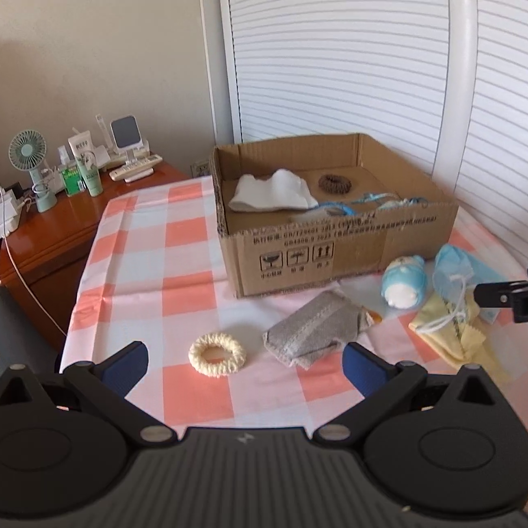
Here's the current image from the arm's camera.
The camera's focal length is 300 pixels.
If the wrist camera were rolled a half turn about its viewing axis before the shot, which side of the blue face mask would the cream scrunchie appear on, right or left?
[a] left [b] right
[b]
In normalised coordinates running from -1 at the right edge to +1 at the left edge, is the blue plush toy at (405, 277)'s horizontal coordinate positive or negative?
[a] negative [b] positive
[a]
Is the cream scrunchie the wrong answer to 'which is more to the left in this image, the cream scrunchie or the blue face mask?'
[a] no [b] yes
[a]
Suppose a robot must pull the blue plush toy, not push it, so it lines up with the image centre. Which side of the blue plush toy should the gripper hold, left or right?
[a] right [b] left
[b]
